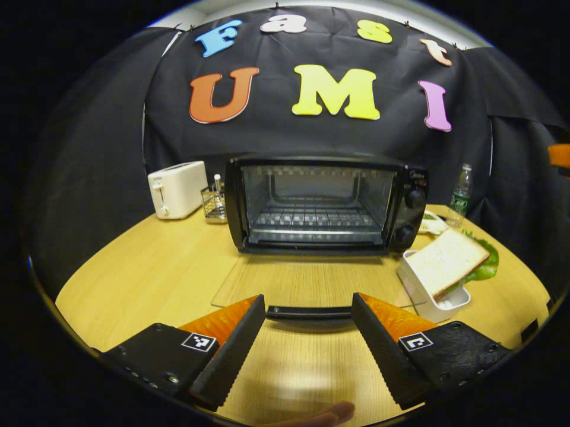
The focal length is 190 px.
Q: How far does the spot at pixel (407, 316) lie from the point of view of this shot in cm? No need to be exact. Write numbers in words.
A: Eight centimetres
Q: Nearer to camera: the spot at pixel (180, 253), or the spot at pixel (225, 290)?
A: The spot at pixel (225, 290)
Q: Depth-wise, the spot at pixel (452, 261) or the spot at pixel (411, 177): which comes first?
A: The spot at pixel (452, 261)
